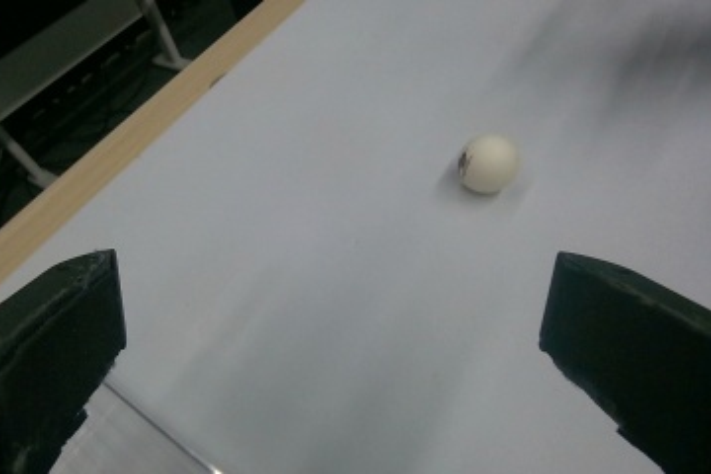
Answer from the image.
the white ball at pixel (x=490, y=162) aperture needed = 4 cm
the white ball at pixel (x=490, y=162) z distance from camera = 28 cm
